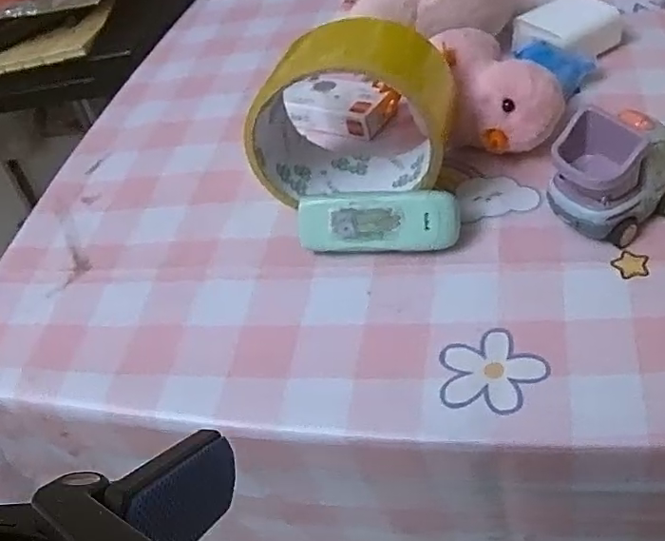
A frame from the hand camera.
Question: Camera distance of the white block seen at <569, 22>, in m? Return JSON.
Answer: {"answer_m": 0.370}

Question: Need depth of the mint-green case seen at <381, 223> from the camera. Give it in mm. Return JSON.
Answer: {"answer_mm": 294}

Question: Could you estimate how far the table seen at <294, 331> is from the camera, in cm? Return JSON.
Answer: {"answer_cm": 28.7}

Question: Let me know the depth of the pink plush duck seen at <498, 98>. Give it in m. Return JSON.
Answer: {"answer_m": 0.308}

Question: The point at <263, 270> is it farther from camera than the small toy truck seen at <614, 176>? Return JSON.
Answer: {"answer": true}

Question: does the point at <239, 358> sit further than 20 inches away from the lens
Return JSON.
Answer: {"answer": false}

